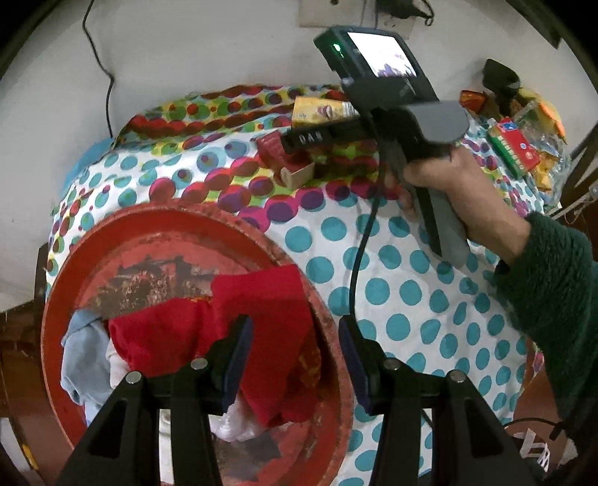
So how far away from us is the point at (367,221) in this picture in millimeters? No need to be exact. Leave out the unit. 211
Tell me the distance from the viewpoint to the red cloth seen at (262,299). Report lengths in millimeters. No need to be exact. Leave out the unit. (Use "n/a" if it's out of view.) 132
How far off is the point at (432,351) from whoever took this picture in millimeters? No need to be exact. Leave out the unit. 174
